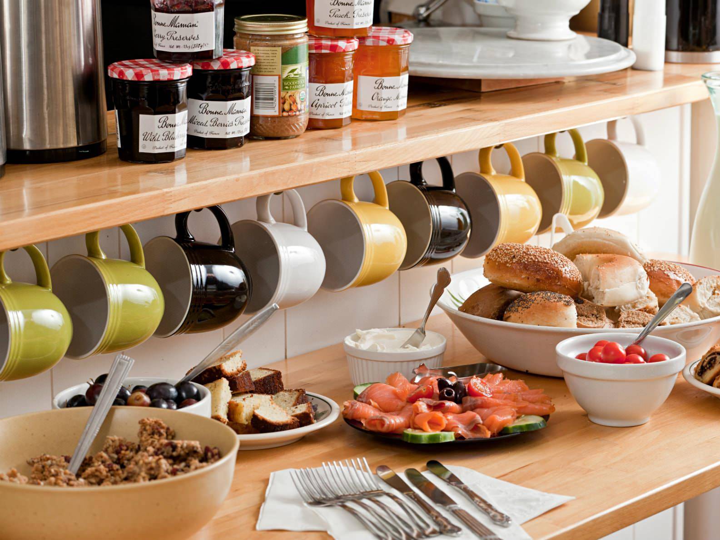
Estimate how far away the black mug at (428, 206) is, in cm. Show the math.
Opposite edges: (418, 162), (438, 263)
Physical size ~ 12.3 cm
Apparent size = sqrt((438 - 418)**2 + (263 - 162)**2) = 103 px
Focal length ~ 2160 px
Depth = focal length * physical size / apparent size = 2160 * 12.3 / 103 = 257.9 cm
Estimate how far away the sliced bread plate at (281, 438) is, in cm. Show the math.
Opposite edges: (241, 450), (327, 397)
Physical size ~ 10.5 cm
Apparent size = sqrt((327 - 241)**2 + (450 - 397)**2) = 101 px
Depth = focal length * physical size / apparent size = 2160 * 10.5 / 101 = 224.6 cm
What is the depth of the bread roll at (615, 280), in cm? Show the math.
Opposite edges: (582, 279), (648, 279)
Physical size ~ 7.5 cm
Apparent size = 648 - 582 = 66 px
Depth = focal length * physical size / apparent size = 2160 * 7.5 / 66 = 245.5 cm
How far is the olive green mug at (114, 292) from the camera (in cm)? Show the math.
Opposite edges: (95, 231), (119, 351)
Physical size ~ 12.7 cm
Apparent size = sqrt((119 - 95)**2 + (351 - 231)**2) = 122 px
Depth = focal length * physical size / apparent size = 2160 * 12.7 / 122 = 224.9 cm
